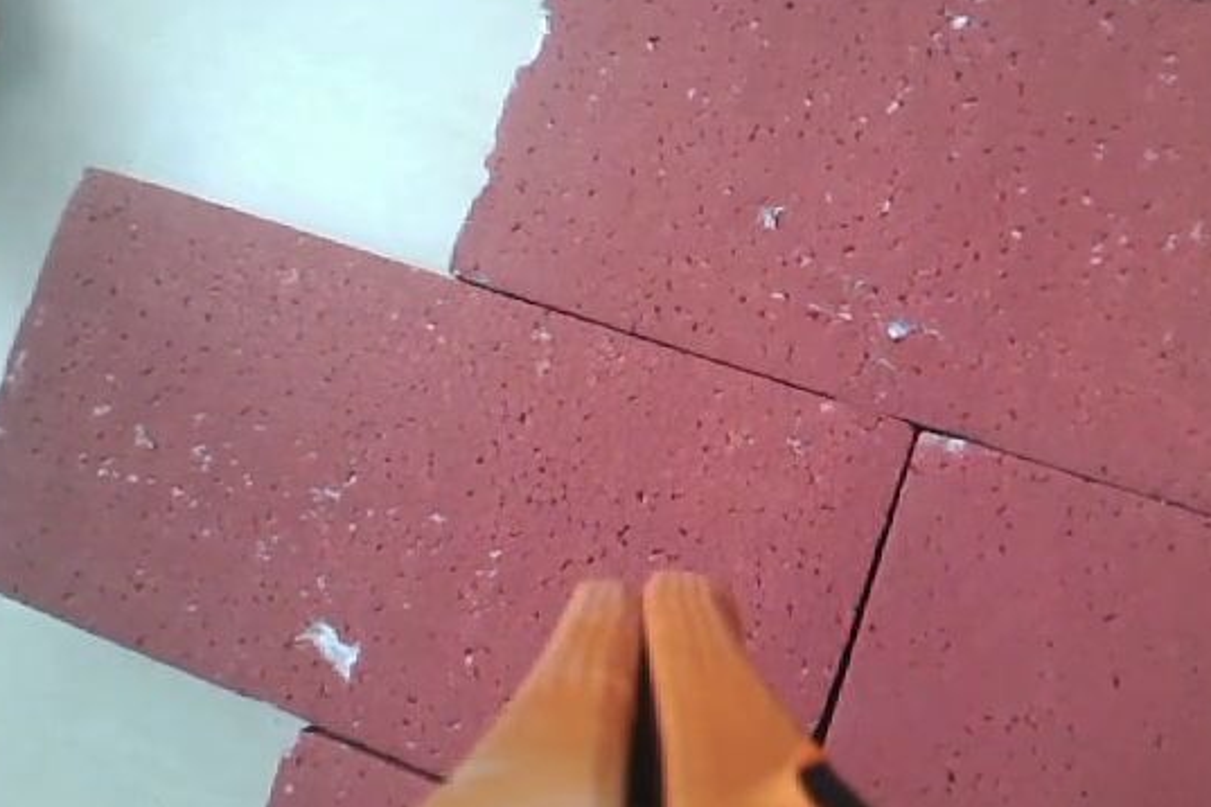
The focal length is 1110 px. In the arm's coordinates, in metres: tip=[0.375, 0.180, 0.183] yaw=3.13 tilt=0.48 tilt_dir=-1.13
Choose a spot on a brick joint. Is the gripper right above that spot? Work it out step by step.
Brick joint: at (876, 564)
Spot straight below the gripper: (776, 545)
Gap right in the picture ≈ 0.024 m
Gap up in the picture ≈ -0.003 m
Picture right, in the arm's axes = (cos(yaw), sin(yaw)) = (cos(3.13), sin(3.13)) = (-1.000, 0.012)
Picture up, in the arm's axes = (-sin(yaw), cos(yaw)) = (-0.012, -1.000)
Move = gap right · picture right + gap up · picture up = 0.024 · (-1.000, 0.012) + (-0.003) · (-0.012, -1.000) = (-0.024, 0.003) m
New position = tip + move = (0.375, 0.180) + (-0.024, 0.003) = (0.351, 0.183) m
Distance to move = √((-0.024)² + 0.003²) = 0.024 m
Lined up (within 0.02 m)? 0.024 ≥ 0.02, so no
